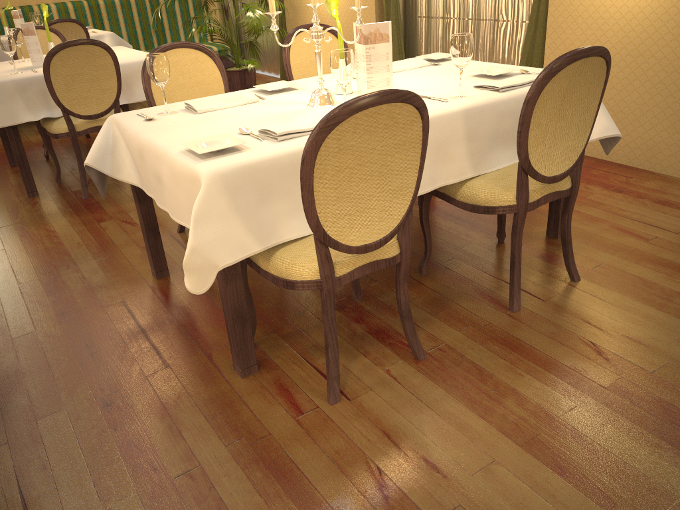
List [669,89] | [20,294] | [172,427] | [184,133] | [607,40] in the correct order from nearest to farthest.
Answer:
[172,427] → [184,133] → [20,294] → [669,89] → [607,40]

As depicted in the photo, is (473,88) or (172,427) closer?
(172,427)

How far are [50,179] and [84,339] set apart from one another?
7.68 feet

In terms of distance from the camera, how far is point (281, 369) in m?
2.05

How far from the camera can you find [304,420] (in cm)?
182

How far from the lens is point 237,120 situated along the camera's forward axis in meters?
2.17

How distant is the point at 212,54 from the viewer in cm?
298

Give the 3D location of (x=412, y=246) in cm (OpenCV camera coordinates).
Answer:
(35, -4, 284)

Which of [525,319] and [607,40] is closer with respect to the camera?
[525,319]

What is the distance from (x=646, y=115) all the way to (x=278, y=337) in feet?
8.57

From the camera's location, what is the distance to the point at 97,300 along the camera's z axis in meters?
2.58

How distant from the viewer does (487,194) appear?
7.11 ft

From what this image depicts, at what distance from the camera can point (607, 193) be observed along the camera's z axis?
326 centimetres

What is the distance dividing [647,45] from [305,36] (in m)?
1.92

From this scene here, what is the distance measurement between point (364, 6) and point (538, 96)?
0.73m

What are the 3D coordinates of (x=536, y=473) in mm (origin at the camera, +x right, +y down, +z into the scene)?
(524, 582, 1572)

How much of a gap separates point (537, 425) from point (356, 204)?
84 centimetres

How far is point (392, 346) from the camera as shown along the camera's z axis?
212cm

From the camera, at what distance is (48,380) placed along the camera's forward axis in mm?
2090

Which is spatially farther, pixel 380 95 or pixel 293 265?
pixel 293 265

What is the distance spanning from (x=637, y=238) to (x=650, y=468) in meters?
1.46

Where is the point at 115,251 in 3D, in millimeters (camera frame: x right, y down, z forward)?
(-1156, -19, 3029)

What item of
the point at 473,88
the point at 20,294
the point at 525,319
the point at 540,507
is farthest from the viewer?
the point at 20,294
